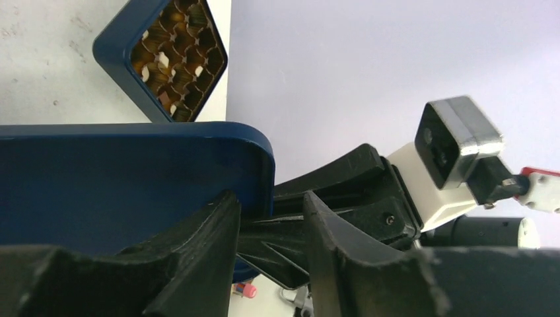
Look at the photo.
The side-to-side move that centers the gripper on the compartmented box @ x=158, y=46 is 17.4 cm left.
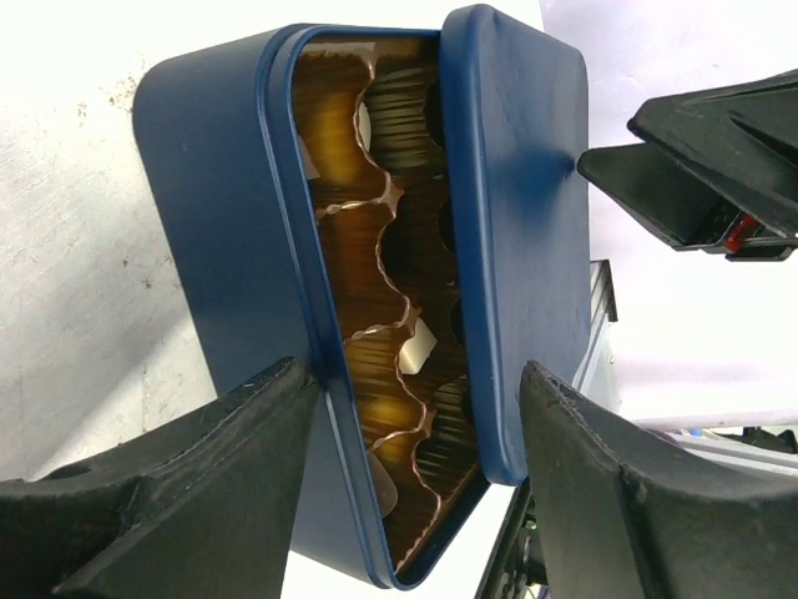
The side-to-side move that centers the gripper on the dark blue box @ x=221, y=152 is 4.8 cm left.
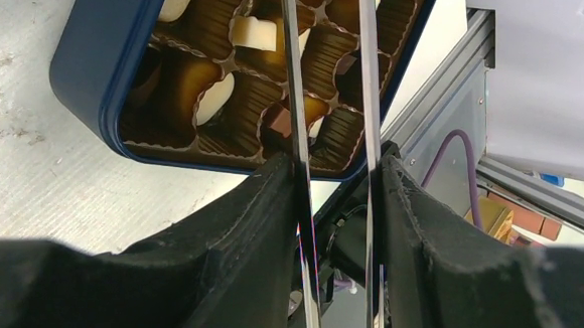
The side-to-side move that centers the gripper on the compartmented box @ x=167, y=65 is 8.2 cm left.
